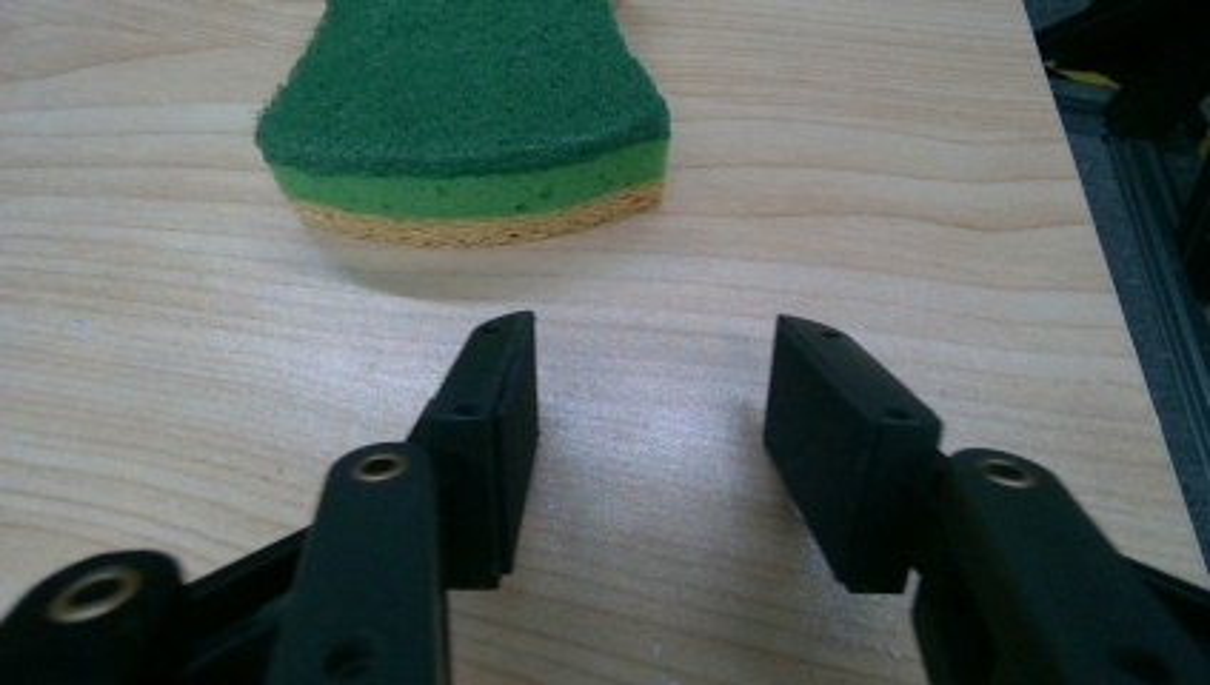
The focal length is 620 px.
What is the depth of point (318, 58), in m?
0.12
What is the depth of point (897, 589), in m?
0.07
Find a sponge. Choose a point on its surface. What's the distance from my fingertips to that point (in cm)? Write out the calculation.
Where the fingertips would meet: at (653, 378), depth ≈ 11.2 cm
Sponge: at (463, 121), depth ≈ 11.3 cm
Ahead = object depth − fingertip depth = 11.3 − 11.2 = 0.1 cm
Right of the fingertips ≈ -3.4 cm
Down from the fingertips ≈ -4.7 cm
Straight-line distance = √(ahead² + right² + down²) = √(0.1² + (-3.4)² + (-4.7)²) = 5.8 cm
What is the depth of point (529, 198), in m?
0.12
